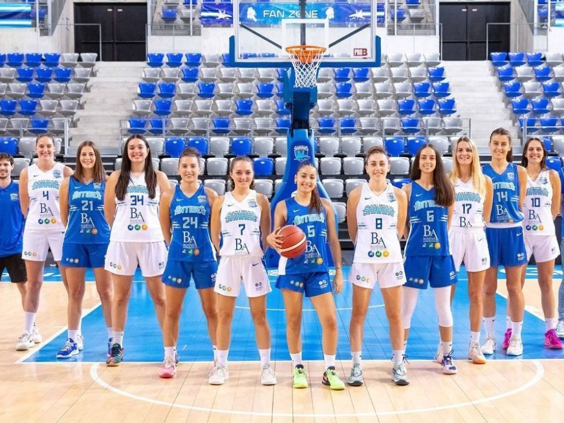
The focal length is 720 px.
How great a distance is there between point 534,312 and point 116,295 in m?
4.43

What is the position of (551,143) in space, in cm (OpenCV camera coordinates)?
(526, -133, 1396)

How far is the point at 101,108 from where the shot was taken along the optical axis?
1721 centimetres

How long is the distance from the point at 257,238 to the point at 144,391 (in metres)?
1.30

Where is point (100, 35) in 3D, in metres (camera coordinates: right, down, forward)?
(-5.00, -4.84, 19.92)

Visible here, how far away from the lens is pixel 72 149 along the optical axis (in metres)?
15.1

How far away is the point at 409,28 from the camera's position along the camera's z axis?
1947 cm

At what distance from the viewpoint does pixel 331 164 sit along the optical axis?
12715mm

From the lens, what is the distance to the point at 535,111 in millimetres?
16053

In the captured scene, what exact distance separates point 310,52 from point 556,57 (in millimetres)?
12350

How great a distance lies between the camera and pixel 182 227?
203 inches

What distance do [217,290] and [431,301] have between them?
3.90 m

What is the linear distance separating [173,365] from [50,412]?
102cm

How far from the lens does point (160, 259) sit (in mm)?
5511

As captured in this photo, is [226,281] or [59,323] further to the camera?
[59,323]

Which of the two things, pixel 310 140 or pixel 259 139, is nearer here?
pixel 310 140

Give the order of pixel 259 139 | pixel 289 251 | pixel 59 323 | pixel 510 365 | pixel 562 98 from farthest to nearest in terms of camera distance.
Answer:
pixel 562 98 → pixel 259 139 → pixel 59 323 → pixel 510 365 → pixel 289 251

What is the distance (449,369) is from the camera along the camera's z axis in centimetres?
526

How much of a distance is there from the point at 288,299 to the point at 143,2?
737 inches

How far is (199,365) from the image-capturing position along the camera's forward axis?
18.5ft

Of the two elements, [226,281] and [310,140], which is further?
[310,140]

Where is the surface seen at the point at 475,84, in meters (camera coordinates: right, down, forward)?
(4.89, -3.21, 18.11)

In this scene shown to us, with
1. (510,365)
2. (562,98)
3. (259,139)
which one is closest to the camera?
(510,365)
